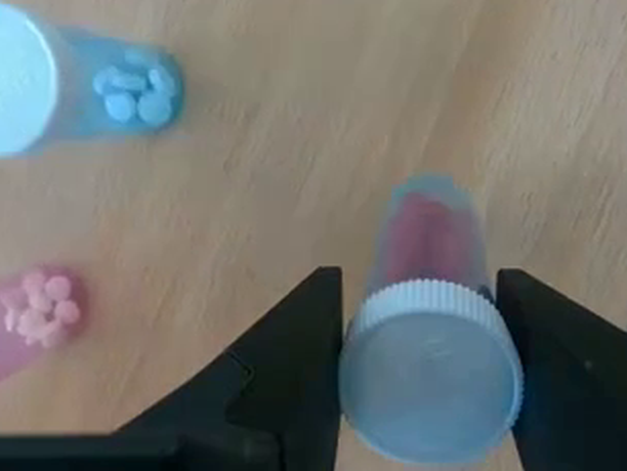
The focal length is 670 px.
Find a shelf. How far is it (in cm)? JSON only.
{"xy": [519, 33], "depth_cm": 16.0}
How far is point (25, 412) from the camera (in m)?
0.187
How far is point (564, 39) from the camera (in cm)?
15.9
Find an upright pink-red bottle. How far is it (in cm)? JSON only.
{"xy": [429, 345], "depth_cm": 8.8}
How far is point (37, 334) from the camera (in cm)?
16.8
